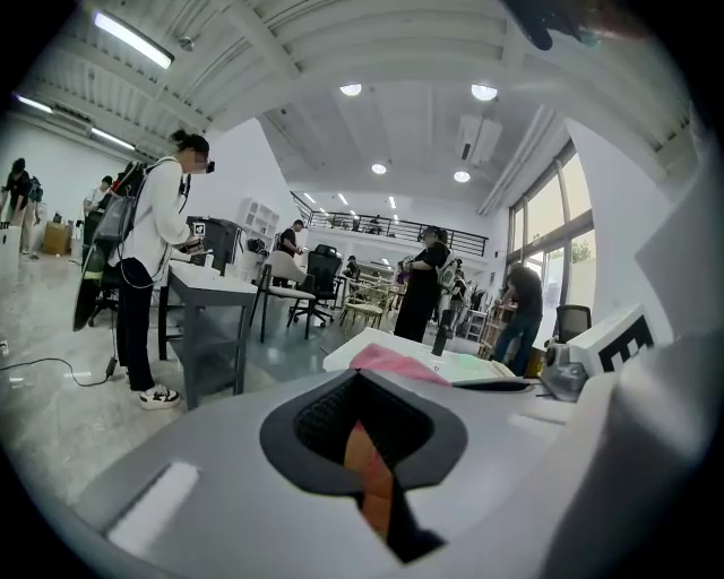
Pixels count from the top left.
**Which one is more in the foreground, point 225,156 or point 206,240?**
Point 206,240

**camera to point 368,248 distance pls
Use m.**
Roughly 6.70 metres

**Depth check: which is nearer the camera, point 363,240 or point 224,223?**
Point 224,223

**Tell me the distance from the viewpoint to point 273,373. Use m.**
Roughly 0.90 metres

**Estimate the distance between the camera and point 263,330. Use m.**
Roughly 1.23 metres

